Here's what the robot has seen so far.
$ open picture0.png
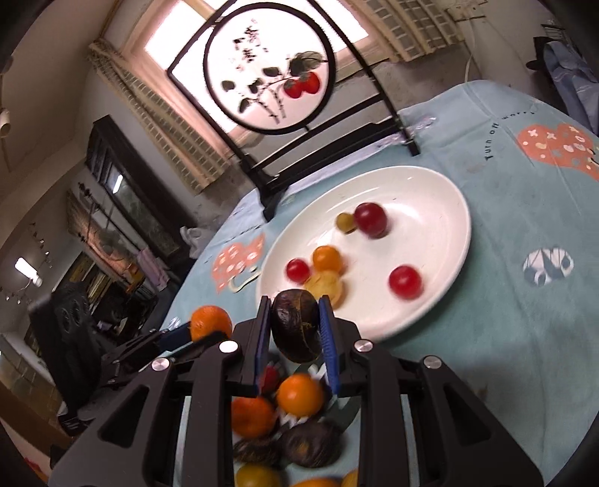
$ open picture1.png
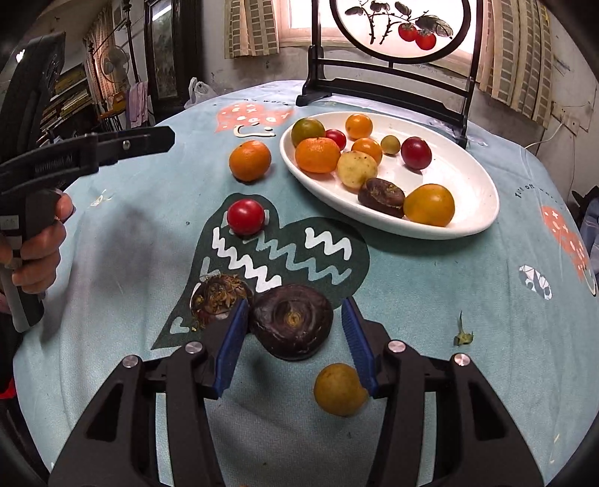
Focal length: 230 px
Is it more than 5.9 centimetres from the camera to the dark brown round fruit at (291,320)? yes
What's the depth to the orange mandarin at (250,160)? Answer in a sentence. The orange mandarin at (250,160) sits 21.6 centimetres from the camera.
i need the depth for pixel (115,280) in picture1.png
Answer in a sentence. The camera's distance to pixel (115,280) in picture1.png comes out to 15.7 centimetres.
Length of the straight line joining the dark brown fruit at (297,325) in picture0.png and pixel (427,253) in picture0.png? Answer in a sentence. A string stretched from the dark brown fruit at (297,325) in picture0.png to pixel (427,253) in picture0.png would measure 15.4 centimetres.
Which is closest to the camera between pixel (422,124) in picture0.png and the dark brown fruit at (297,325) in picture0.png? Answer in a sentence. Of the two, pixel (422,124) in picture0.png and the dark brown fruit at (297,325) in picture0.png, the one nearest the camera is the dark brown fruit at (297,325) in picture0.png.
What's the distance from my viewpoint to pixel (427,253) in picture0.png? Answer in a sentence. In camera coordinates, pixel (427,253) in picture0.png has a depth of 19.3 centimetres.
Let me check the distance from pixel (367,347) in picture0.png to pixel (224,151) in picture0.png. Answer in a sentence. The distance separating pixel (367,347) in picture0.png and pixel (224,151) in picture0.png is roughly 132.2 centimetres.
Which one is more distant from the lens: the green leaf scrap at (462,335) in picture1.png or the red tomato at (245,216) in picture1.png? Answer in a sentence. Between the green leaf scrap at (462,335) in picture1.png and the red tomato at (245,216) in picture1.png, the object deeper in the scene is the red tomato.
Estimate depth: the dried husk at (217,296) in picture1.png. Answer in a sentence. The estimated depth of the dried husk at (217,296) in picture1.png from the camera is 12.7 centimetres.
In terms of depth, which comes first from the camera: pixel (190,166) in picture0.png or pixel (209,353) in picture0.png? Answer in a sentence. Of pixel (190,166) in picture0.png and pixel (209,353) in picture0.png, the shallower in depth is pixel (209,353) in picture0.png.
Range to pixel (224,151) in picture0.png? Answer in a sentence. The depth of pixel (224,151) in picture0.png is 118.9 centimetres.
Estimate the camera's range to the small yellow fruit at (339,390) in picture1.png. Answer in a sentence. In camera coordinates, the small yellow fruit at (339,390) in picture1.png has a depth of 9.2 centimetres.
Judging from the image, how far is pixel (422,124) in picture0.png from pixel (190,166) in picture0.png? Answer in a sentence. The real-world distance between pixel (422,124) in picture0.png and pixel (190,166) in picture0.png is approximately 109.2 centimetres.
